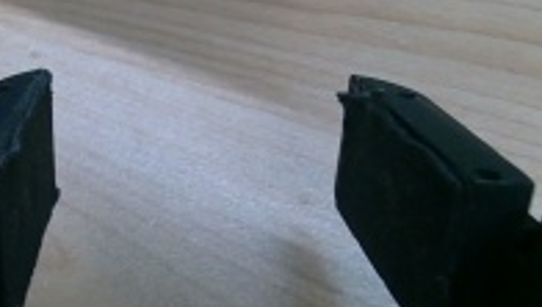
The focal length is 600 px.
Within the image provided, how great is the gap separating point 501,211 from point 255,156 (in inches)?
2.54

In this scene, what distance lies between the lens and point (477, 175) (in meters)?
0.077

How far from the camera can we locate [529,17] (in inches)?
6.29

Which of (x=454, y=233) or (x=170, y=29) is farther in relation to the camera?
(x=170, y=29)

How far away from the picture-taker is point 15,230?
71 mm

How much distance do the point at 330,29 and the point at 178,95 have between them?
0.042 metres

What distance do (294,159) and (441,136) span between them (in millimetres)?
53

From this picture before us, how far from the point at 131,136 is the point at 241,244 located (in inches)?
1.34

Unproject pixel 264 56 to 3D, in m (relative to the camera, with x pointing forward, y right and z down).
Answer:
(0.146, -0.002, -0.023)

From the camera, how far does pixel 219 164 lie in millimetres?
132

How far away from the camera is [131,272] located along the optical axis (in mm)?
119

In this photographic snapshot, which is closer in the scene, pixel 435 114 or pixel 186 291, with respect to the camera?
pixel 435 114

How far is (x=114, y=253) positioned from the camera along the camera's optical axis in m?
0.120

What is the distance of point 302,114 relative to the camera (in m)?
0.140

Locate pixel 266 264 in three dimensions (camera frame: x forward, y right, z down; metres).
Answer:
(0.123, -0.001, 0.022)

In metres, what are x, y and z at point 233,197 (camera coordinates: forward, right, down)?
(0.129, -0.008, 0.009)

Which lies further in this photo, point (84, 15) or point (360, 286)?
point (84, 15)

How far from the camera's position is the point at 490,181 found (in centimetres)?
7.6

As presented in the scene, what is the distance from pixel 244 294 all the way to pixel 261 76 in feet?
0.169

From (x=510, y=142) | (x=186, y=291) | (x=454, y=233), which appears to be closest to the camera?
(x=454, y=233)

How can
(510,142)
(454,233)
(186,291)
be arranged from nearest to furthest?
(454,233), (186,291), (510,142)

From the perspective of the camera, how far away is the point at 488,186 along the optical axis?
0.076 metres
